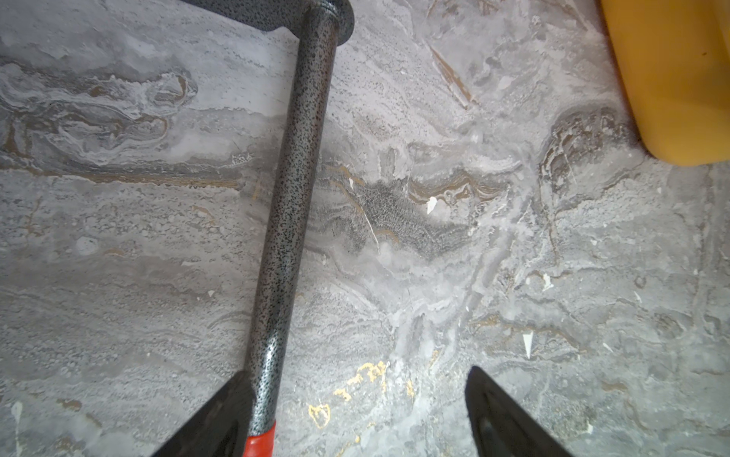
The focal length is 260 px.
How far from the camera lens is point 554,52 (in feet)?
0.719

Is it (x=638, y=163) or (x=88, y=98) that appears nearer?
(x=88, y=98)

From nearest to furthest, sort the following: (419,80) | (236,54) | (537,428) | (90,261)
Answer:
(537,428)
(90,261)
(236,54)
(419,80)

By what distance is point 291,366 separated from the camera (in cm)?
16.5

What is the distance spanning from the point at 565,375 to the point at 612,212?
13.8 centimetres

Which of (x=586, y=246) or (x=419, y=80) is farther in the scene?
(x=586, y=246)

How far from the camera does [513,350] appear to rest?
20.0 cm

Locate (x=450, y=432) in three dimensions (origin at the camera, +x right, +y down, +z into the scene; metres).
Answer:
(0.066, 0.135, 0.186)

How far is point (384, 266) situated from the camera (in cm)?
18.0

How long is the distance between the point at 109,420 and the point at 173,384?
0.035 m

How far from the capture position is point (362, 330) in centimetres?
17.5

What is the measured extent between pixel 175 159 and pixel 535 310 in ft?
0.906

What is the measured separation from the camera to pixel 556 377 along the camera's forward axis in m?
0.207

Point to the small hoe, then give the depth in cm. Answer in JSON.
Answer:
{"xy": [292, 190], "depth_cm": 14.0}

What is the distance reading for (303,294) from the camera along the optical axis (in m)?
0.168

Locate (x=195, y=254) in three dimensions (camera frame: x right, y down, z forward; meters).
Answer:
(-0.099, 0.012, 0.156)

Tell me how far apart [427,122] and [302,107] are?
0.318 ft

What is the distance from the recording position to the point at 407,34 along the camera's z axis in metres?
0.191
